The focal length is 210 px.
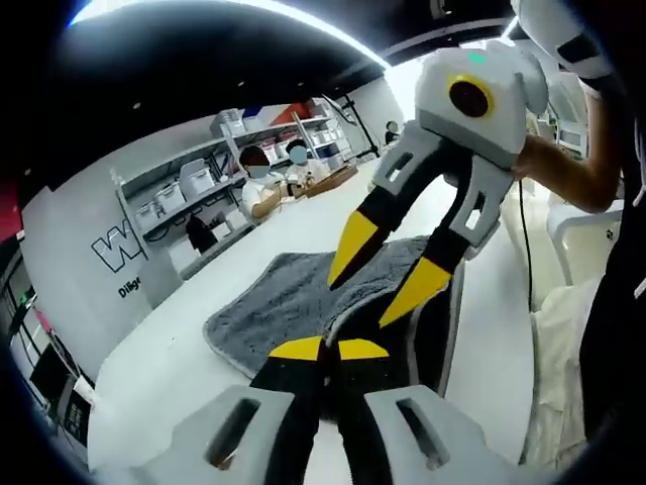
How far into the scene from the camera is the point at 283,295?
11.75 inches

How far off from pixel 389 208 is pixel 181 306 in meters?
0.728

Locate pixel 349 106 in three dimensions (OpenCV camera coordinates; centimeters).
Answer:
(22.9, -137.9, 186.1)

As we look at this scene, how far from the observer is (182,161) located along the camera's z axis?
6.434 feet

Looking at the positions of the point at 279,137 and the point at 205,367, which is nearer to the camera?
the point at 205,367

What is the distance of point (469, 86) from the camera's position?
0.226 ft

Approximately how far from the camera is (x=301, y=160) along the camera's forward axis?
87.08 inches

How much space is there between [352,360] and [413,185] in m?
0.111

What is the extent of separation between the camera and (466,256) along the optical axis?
10.6 cm

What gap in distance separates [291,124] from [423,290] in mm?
3803

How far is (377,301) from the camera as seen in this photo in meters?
0.132

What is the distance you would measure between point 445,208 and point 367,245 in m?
0.305

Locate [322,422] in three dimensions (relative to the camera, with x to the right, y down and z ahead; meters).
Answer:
(-0.004, 0.142, 0.125)

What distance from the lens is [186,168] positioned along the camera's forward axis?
1830 millimetres

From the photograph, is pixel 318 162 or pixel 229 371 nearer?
pixel 229 371

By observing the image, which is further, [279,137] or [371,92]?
[371,92]

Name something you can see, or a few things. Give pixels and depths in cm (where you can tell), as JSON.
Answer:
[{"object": "cable", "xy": [527, 256]}, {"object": "grey towel", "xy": [283, 299], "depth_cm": 29.0}, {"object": "white table", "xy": [162, 374]}]

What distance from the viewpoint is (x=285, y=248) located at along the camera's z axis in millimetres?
588
